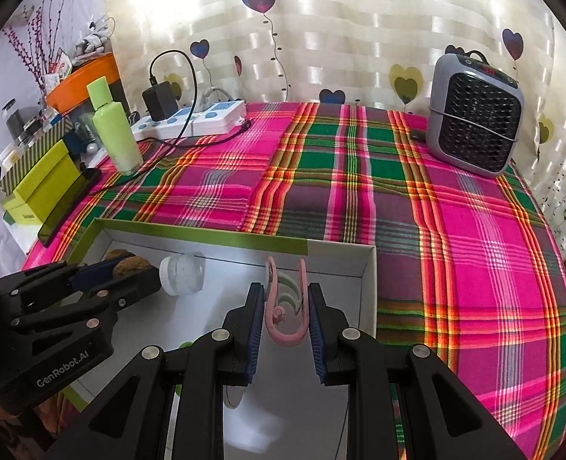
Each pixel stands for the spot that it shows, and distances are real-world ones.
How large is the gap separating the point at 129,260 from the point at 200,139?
0.748ft

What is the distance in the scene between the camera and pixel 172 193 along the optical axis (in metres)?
0.226

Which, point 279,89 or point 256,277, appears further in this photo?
point 279,89

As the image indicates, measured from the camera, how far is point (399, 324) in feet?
0.391

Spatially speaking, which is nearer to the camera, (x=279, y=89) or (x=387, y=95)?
(x=387, y=95)

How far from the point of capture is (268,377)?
11.0 cm

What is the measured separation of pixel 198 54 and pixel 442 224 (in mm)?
514

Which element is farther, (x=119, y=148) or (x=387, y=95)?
(x=387, y=95)

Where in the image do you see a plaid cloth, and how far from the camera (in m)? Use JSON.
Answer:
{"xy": [359, 175], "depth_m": 0.210}

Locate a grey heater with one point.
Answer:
(476, 118)

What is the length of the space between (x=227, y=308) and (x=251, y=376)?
7.7 centimetres

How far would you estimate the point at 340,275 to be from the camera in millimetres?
143

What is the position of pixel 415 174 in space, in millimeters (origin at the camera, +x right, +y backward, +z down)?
(137, -207, -58)

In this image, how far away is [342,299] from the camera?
0.134m

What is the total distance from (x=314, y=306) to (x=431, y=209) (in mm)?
150

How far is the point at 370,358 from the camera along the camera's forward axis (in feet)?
0.201

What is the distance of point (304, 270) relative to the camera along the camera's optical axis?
122 millimetres

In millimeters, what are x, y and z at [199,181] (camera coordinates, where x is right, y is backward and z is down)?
(-88, -230, -52)

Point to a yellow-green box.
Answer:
(39,189)

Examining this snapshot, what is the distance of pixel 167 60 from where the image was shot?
1.184 ft

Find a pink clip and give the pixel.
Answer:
(286, 307)
